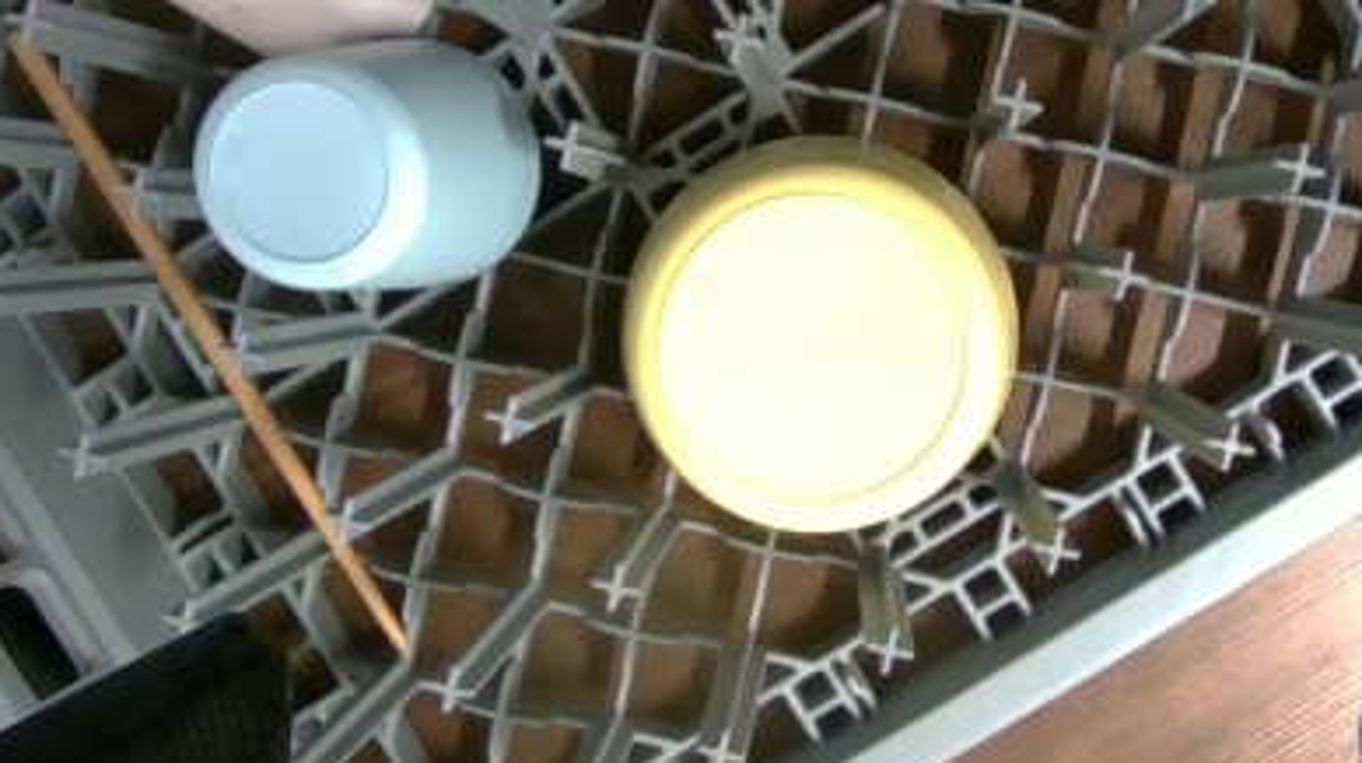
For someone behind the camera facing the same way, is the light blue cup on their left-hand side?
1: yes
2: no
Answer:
1: yes
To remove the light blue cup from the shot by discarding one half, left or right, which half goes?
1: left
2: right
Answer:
1: left
